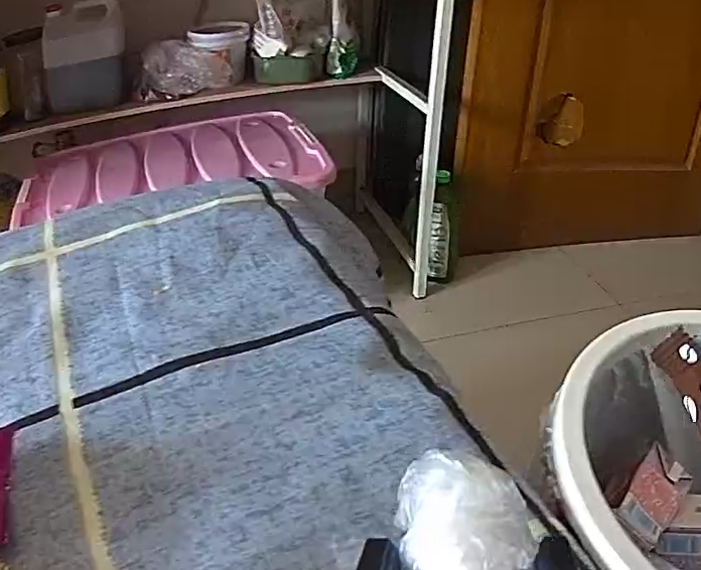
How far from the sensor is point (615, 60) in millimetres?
1183

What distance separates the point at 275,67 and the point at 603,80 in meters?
0.673

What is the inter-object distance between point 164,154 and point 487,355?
67.9cm

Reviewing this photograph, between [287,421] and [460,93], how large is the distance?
106.3 cm

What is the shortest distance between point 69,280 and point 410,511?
312mm

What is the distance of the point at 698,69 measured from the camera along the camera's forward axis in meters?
1.230

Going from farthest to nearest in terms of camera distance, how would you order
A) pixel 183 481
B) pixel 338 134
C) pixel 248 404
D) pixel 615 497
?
pixel 338 134 → pixel 615 497 → pixel 248 404 → pixel 183 481

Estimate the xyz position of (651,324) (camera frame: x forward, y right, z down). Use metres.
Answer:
(0.317, 0.166, 0.019)

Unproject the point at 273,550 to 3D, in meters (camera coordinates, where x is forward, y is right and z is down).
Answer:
(0.202, -0.029, 0.091)

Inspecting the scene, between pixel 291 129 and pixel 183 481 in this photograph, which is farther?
pixel 291 129

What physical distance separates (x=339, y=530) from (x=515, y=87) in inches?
44.23

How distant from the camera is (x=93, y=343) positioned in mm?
309

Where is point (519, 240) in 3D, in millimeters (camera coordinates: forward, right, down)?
(1363, 375, -106)

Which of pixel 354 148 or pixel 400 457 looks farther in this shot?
pixel 354 148

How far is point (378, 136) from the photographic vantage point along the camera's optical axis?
4.552 ft

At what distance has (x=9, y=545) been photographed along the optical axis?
7.98 inches

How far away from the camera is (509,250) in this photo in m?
1.374

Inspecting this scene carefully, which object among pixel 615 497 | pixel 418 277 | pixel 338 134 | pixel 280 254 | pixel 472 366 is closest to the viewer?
pixel 615 497

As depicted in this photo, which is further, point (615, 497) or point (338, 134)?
point (338, 134)

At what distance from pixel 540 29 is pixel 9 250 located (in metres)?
1.046

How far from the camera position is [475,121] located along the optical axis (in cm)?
119.6

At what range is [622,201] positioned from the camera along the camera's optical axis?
4.546 ft

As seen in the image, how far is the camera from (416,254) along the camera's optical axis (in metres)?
1.194
